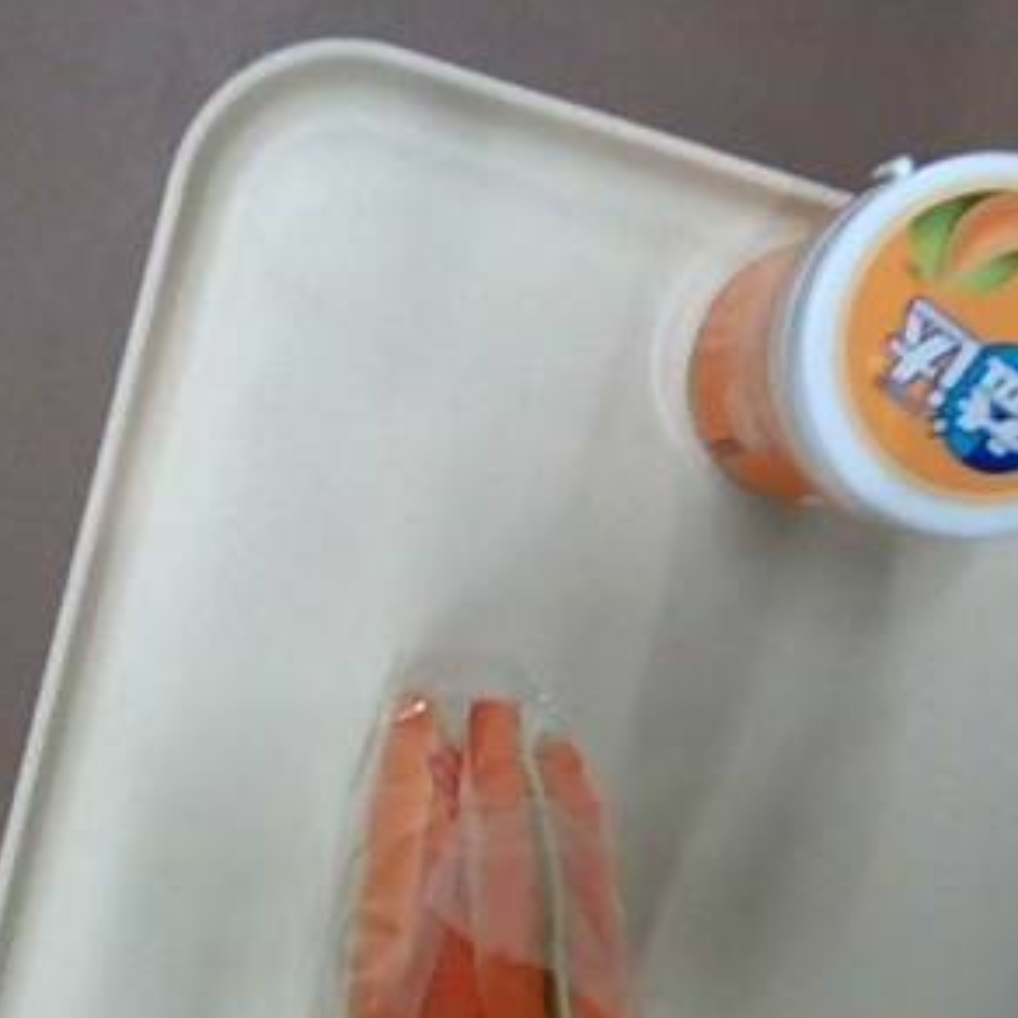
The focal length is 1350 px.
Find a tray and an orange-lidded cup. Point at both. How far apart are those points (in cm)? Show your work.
Tray: at (970, 817), depth ≈ 28.7 cm
Orange-lidded cup: at (939, 367), depth ≈ 18.9 cm
Difference in the image plane ≈ 8.6 cm
Depth difference = 28.7 − 18.9 = 9.8 cm
Straight-line distance = √(difference in the image plane² + depth difference²) = √(8.6² + 9.8²) = 13.0 cm
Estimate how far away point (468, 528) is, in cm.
27.2
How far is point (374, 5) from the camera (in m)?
0.26
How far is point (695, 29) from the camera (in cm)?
26.0
